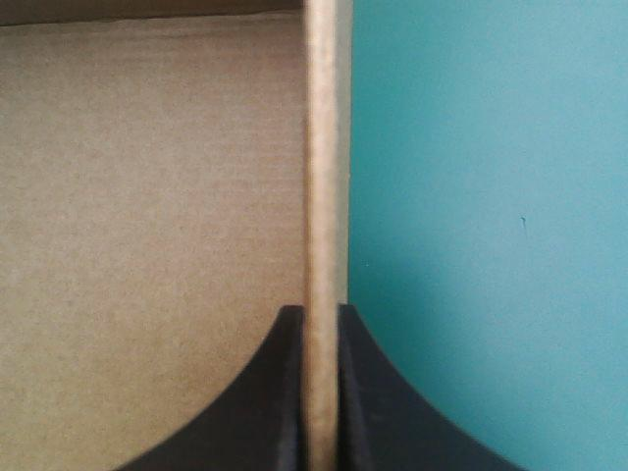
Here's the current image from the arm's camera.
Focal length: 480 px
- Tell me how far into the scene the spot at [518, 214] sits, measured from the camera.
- 11.7in
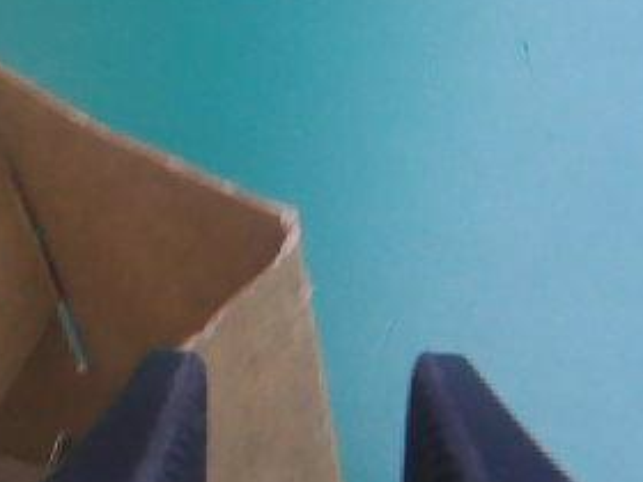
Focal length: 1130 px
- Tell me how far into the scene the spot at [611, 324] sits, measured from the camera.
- 15.8in
